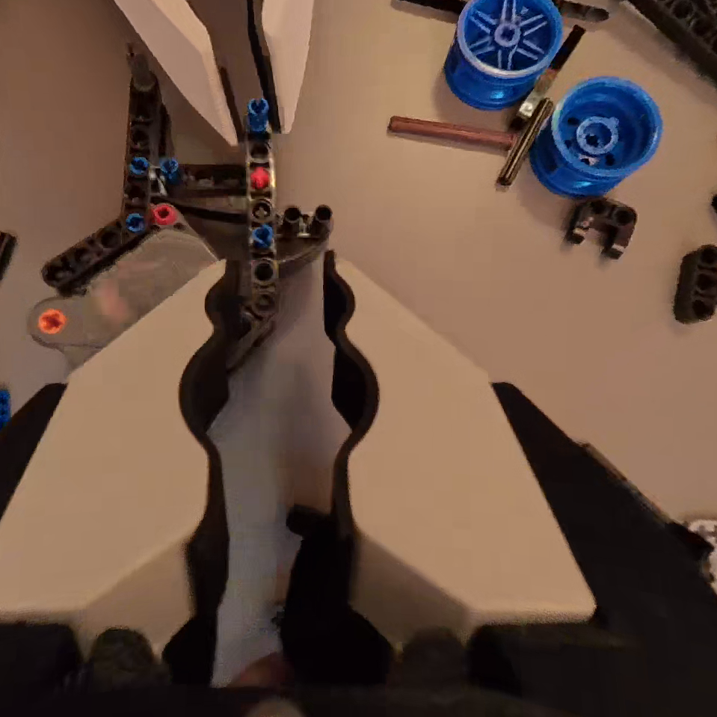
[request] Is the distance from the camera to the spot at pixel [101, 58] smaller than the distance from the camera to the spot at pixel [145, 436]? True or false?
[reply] false
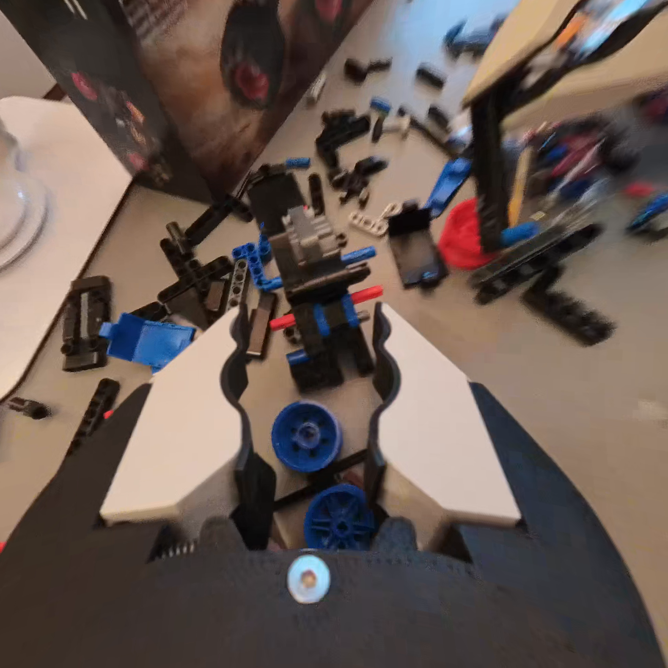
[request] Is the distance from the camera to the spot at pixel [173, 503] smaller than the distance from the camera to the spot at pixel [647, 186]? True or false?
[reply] true
